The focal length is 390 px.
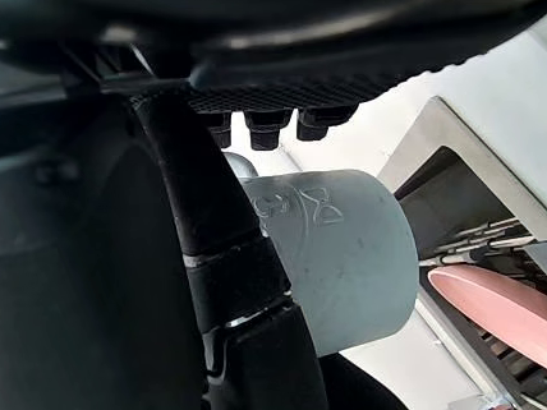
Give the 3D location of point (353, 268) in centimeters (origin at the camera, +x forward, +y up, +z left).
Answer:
(12.3, -2.0, -2.4)

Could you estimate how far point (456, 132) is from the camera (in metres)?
0.21

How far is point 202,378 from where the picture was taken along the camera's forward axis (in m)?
0.07

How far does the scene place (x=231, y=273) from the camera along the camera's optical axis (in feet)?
0.24

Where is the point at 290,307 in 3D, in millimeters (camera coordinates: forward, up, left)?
(76, -20, -3)

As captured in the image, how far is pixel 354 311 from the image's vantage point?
12.7 cm

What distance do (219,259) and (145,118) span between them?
38 millimetres

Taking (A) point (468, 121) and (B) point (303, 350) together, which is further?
(A) point (468, 121)

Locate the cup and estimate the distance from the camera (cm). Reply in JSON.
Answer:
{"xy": [343, 257], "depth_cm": 12.1}

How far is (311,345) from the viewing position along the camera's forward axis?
0.08 meters

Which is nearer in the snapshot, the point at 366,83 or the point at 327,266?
the point at 366,83

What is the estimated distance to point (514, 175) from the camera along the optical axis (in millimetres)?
196

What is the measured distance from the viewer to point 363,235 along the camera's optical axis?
0.13 meters

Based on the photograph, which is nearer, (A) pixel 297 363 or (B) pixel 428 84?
(A) pixel 297 363

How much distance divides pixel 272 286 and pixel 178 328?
0.069ft

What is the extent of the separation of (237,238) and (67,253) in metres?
0.04

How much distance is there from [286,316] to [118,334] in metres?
0.03

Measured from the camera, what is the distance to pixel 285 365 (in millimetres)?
75
